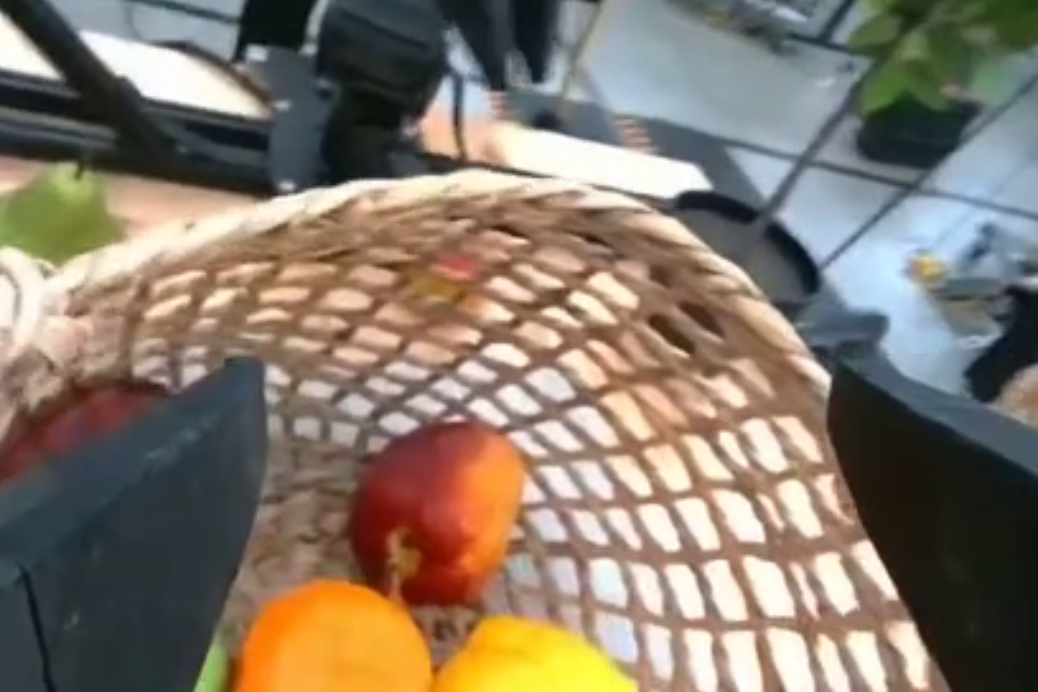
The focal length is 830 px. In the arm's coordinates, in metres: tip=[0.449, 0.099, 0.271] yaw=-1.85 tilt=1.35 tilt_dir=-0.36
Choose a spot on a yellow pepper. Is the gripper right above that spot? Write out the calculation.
Yellow pepper: pixel (522, 662)
Going straight down, the gripper lands: below the image
Offset right in the image ≈ 0.076 m
Offset up in the image ≈ 0.087 m
Image right, in the arm's axes = (cos(yaw), sin(yaw)) = (cos(-1.85), sin(-1.85)) = (-0.276, -0.961)
Image up, in the arm's axes = (-sin(yaw), cos(yaw)) = (0.961, -0.276)
Move = offset right × image right + offset up × image up = 0.076 × (-0.276, -0.961) + 0.087 × (0.961, -0.276) = (0.063, -0.097) m
Target = tip + move = (0.449, 0.099) + (0.063, -0.097) = (0.512, 0.002) m
Length of the move = √(0.063² + (-0.097)²) = 0.116 m
Lined up (within 0.02 m)? 0.116 ≥ 0.02, so no
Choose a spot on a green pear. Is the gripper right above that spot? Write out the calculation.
Green pear: pixel (52, 220)
Going straight down, the gripper lands: below the image
Offset right in the image ≈ -0.165 m
Offset up in the image ≈ 0.254 m
Image right, in the arm's axes = (cos(yaw), sin(yaw)) = (cos(-1.85), sin(-1.85)) = (-0.276, -0.961)
Image up, in the arm's axes = (-sin(yaw), cos(yaw)) = (0.961, -0.276)
Move = offset right × image right + offset up × image up = -0.165 × (-0.276, -0.961) + 0.254 × (0.961, -0.276) = (0.290, 0.088) m
Target = tip + move = (0.449, 0.099) + (0.290, 0.088) = (0.739, 0.187) m
Length of the move = √(0.290² + 0.088²) = 0.303 m
Lined up (within 0.02 m)? 0.303 ≥ 0.02, so no
